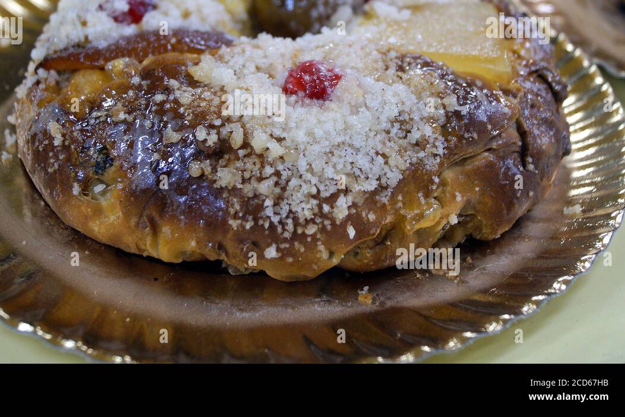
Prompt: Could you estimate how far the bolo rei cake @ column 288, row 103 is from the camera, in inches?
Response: In camera coordinates, the bolo rei cake @ column 288, row 103 has a depth of 17 in.

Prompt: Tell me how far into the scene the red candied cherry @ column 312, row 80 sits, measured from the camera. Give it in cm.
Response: Seen from the camera, the red candied cherry @ column 312, row 80 lies at a depth of 44 cm.

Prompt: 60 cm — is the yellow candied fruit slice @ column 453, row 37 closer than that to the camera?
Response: yes

